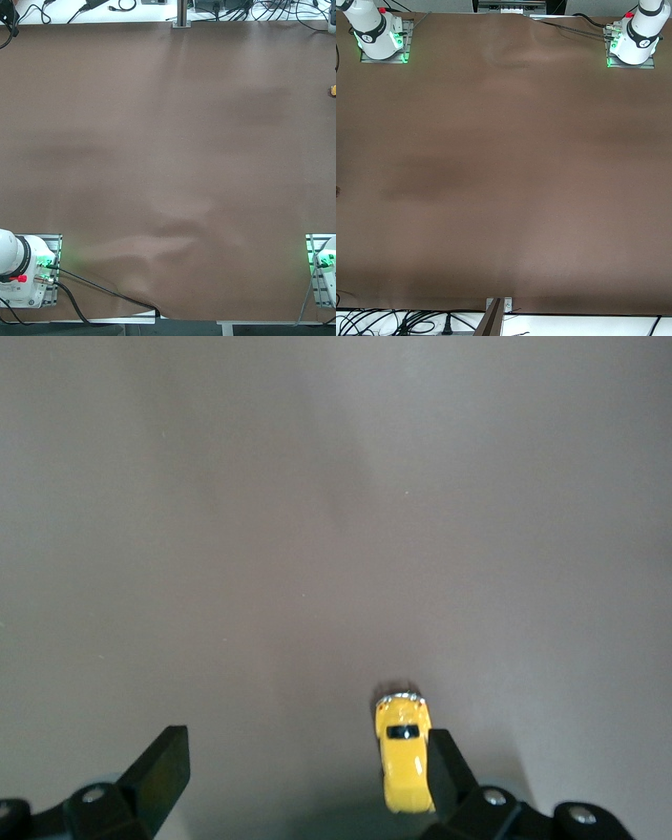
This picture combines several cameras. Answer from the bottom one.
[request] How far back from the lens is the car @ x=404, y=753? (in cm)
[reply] about 32.5 centimetres
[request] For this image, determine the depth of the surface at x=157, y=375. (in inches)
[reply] about 12.9 inches
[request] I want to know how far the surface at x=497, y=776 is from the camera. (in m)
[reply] about 0.349 metres
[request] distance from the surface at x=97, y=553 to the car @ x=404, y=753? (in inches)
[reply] about 12.6 inches
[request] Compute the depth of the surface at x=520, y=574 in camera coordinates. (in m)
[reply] about 0.315 metres
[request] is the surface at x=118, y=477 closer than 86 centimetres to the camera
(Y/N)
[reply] Y
